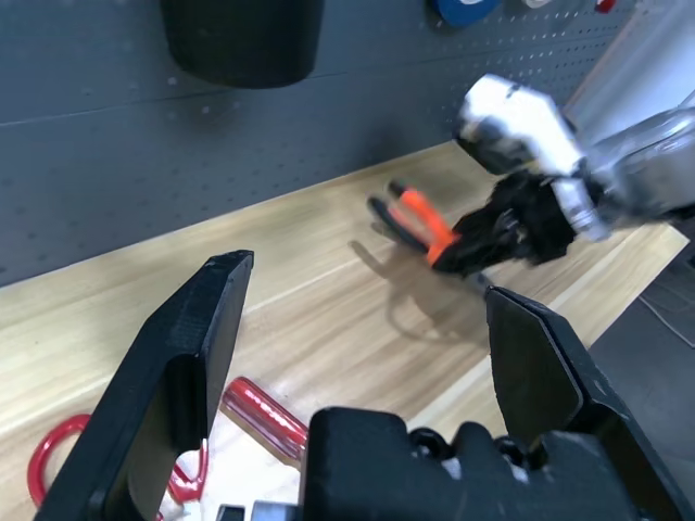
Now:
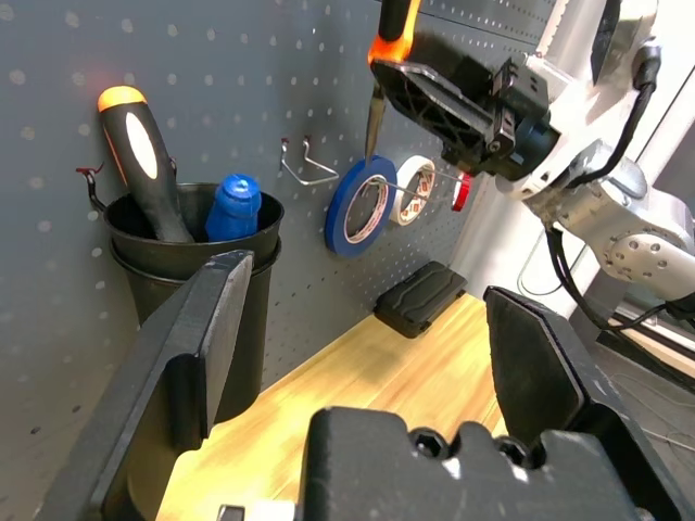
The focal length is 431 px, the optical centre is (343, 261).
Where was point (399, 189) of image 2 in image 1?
out of view
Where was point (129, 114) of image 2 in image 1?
out of view
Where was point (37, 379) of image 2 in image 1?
out of view
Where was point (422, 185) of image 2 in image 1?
out of view
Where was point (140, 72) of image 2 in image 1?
out of view
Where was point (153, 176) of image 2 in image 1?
out of view
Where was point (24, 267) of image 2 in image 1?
out of view
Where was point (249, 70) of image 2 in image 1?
out of view
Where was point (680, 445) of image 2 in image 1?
out of view
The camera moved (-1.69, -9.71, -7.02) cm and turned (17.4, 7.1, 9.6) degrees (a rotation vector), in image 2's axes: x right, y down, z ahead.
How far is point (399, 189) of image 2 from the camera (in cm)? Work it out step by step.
Same point in image 1: out of view, so can't triangulate
Depth by eye ≈ 49.4 cm
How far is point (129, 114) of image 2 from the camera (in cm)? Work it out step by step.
Same point in image 1: out of view, so can't triangulate
Depth by eye ≈ 21.6 cm
